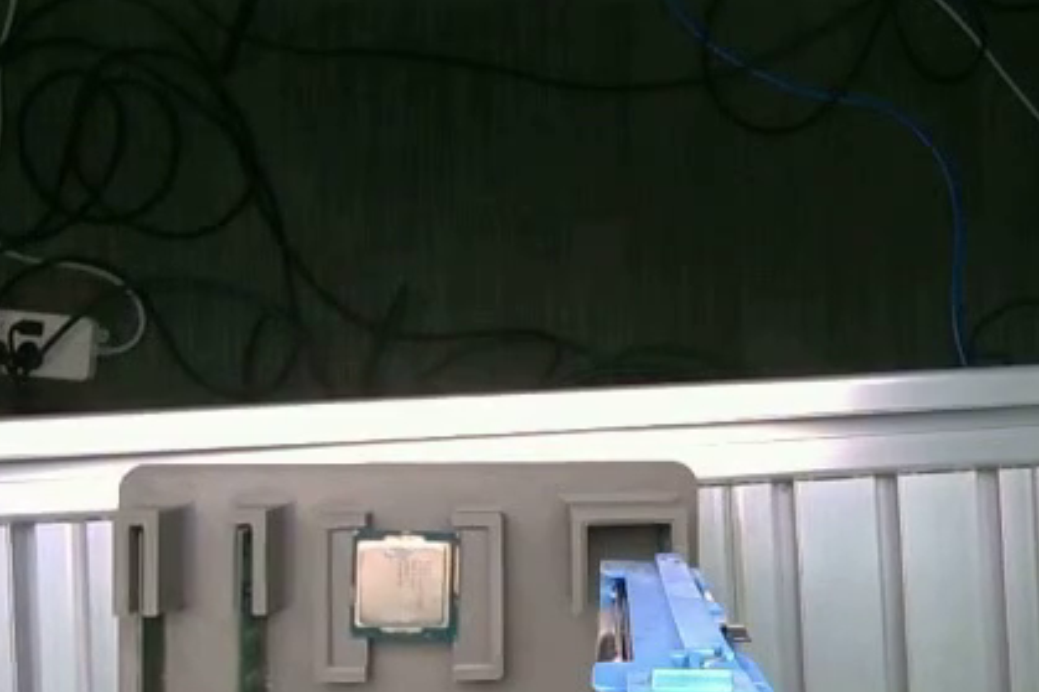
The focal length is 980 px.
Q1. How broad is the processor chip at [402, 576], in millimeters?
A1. ~35 millimeters.

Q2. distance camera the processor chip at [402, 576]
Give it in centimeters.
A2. ~34.1 centimeters.

